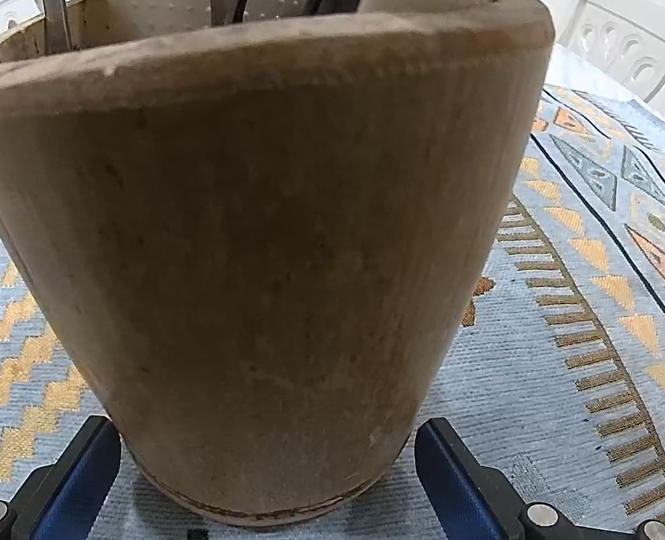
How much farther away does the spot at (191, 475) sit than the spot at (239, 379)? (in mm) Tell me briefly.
by 28 millimeters

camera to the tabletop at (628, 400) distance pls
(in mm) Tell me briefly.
148 millimeters, roughly.

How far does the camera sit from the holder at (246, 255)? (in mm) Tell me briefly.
Its depth is about 44 millimeters.

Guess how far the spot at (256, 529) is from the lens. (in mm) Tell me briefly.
That's 109 millimeters.

